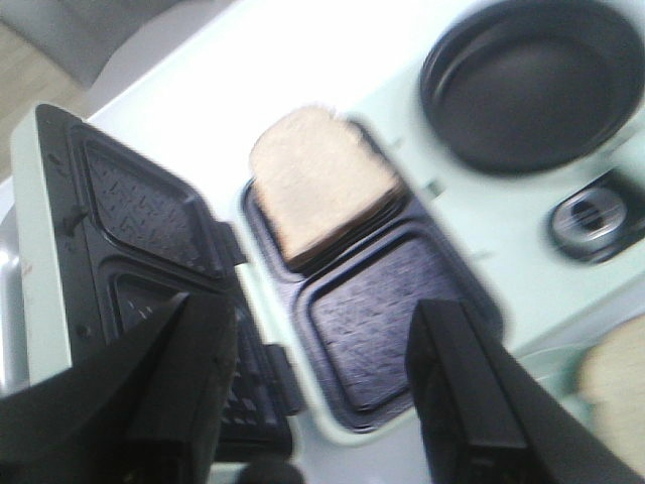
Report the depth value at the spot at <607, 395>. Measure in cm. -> Around 32.3 centimetres.
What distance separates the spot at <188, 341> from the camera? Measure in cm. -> Around 9.8 centimetres.
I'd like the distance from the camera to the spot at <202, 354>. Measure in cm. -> Around 9.3 centimetres.
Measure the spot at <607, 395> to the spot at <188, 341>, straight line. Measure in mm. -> Around 321 millimetres.
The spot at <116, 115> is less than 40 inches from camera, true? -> Yes.
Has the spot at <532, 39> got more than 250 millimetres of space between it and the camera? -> Yes.
